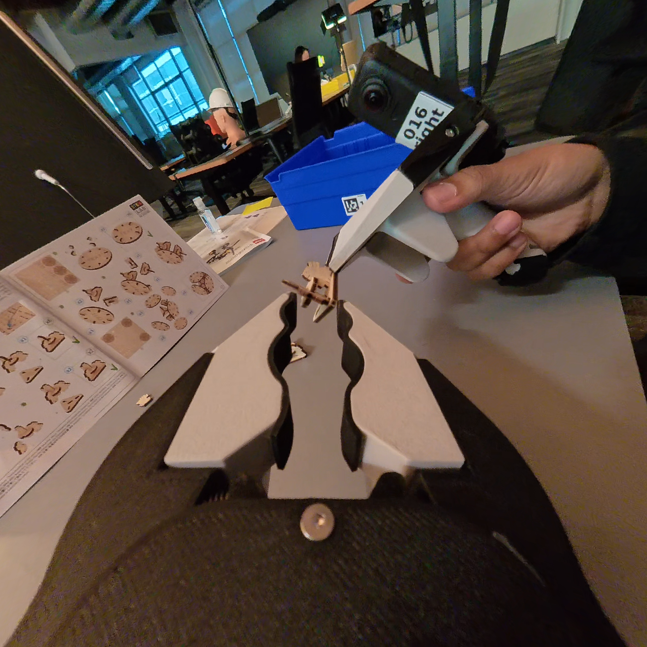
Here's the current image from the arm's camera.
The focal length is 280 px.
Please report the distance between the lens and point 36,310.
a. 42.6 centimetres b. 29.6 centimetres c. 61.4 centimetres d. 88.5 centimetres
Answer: b. 29.6 centimetres
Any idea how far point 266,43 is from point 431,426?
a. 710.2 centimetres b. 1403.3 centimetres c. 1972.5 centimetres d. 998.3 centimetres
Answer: a. 710.2 centimetres
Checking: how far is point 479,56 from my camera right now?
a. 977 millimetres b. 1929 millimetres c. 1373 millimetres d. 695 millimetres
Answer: b. 1929 millimetres
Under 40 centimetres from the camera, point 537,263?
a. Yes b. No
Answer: a. Yes
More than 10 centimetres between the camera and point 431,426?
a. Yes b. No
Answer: b. No
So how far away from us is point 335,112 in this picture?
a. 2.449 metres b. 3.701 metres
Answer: b. 3.701 metres
